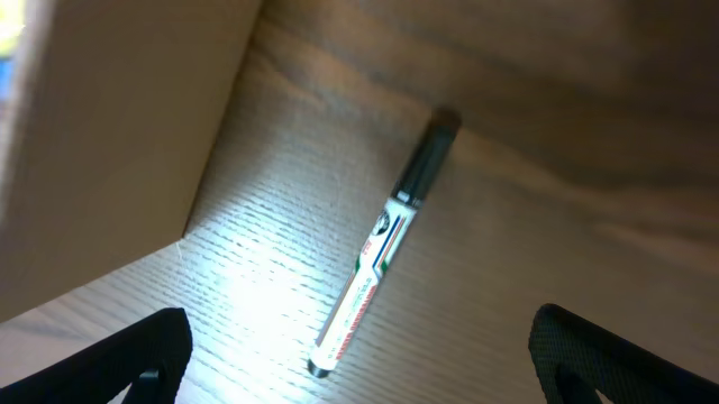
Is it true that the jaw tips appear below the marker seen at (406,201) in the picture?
yes
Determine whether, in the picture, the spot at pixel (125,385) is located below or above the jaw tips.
below
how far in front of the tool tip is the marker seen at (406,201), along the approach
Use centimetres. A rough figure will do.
8
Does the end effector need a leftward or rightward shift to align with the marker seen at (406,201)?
right
